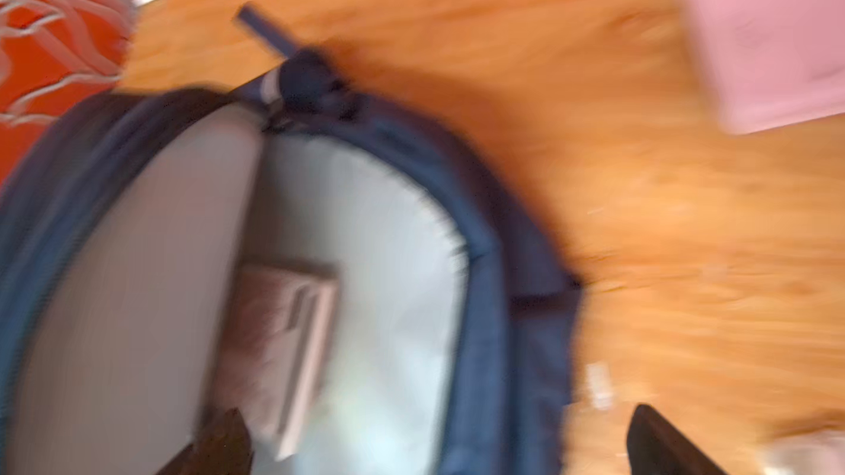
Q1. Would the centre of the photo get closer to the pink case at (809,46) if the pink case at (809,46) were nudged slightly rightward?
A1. no

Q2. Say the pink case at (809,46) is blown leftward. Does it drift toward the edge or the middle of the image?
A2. the middle

